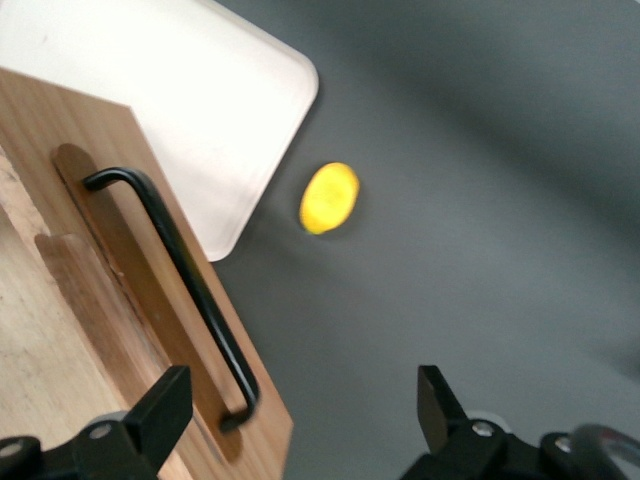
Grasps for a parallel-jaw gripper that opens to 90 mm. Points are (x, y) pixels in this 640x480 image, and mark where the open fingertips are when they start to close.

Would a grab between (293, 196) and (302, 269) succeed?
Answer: No

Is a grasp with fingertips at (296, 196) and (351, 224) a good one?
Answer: Yes

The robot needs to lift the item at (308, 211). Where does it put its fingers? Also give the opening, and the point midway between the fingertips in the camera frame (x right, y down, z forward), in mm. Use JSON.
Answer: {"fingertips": [[301, 186], [357, 212]], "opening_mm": 72, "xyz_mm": [6, -48, 452]}

